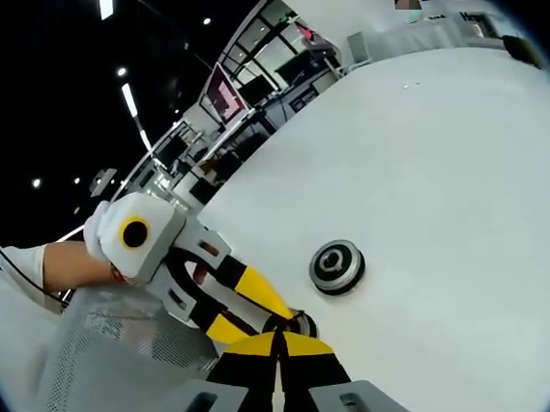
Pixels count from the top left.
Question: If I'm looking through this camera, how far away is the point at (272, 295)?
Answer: 0.133 metres

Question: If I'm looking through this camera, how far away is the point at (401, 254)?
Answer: 0.129 metres

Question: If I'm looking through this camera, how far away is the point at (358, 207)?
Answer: 0.193 metres

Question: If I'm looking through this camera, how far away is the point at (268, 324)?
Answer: 0.137 metres

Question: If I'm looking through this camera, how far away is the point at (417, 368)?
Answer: 0.066 metres

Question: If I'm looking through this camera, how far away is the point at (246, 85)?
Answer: 2.364 metres

